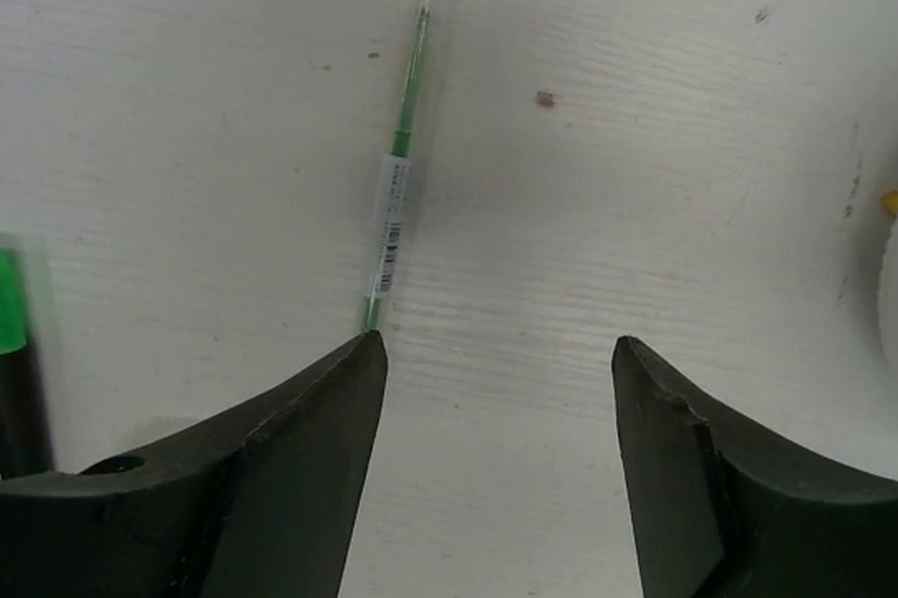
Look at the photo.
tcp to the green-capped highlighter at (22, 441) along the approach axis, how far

roughly 1.5 centimeters

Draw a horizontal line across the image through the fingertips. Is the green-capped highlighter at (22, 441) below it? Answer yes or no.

yes

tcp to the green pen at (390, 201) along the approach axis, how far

roughly 7.5 centimeters

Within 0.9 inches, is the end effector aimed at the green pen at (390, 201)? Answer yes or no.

no

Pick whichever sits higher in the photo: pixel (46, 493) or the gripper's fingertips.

the gripper's fingertips

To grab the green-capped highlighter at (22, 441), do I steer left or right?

left

